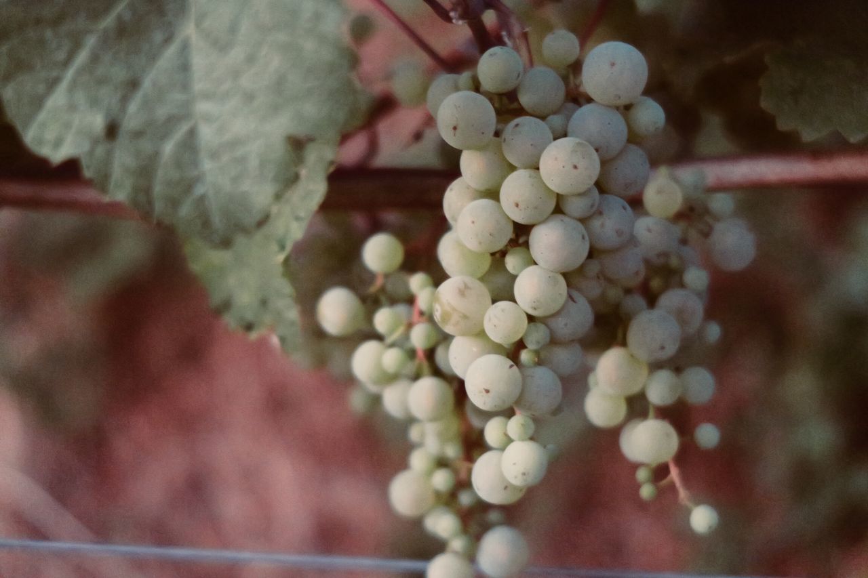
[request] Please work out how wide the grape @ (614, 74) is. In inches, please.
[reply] about 0.5 inches
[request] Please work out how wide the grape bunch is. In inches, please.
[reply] about 3.1 inches
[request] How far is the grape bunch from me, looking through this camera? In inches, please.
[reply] about 8.4 inches
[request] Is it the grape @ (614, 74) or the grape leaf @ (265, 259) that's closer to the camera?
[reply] the grape
